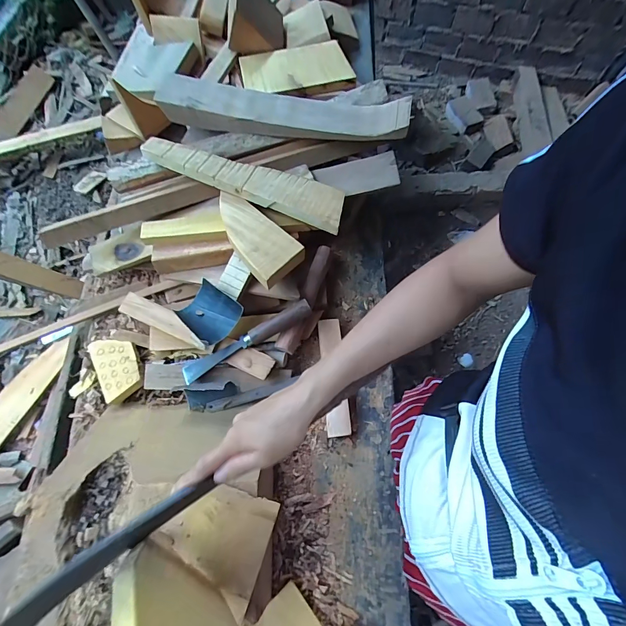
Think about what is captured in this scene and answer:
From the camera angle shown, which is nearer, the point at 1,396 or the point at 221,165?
the point at 221,165

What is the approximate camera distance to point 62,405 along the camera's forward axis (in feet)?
2.422

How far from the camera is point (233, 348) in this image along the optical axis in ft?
2.125

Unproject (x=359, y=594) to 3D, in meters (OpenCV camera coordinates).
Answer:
(0.076, 0.464, 0.577)

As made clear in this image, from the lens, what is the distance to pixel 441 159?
1.640 meters

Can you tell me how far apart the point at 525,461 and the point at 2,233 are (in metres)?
1.932

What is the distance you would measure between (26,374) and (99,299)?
2.385ft

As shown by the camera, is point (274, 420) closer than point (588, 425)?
No

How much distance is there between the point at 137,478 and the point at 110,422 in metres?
0.168

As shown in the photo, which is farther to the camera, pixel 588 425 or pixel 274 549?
pixel 274 549

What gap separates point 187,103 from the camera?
676 mm

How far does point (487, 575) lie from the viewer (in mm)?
205

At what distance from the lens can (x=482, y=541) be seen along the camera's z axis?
21.7 centimetres

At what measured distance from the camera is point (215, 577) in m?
0.392

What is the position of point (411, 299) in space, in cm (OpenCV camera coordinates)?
(10.1, -1.4, 35.9)

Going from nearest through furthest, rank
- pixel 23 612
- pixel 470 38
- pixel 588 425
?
pixel 588 425 → pixel 23 612 → pixel 470 38

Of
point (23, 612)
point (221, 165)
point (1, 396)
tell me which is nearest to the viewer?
point (23, 612)

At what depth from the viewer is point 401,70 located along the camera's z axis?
5.926ft

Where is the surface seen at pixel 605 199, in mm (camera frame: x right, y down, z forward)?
(124, -48, 149)

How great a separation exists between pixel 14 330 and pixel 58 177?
700mm

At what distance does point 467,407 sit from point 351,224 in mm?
524

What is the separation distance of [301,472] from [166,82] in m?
0.815

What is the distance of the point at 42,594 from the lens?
0.320 meters
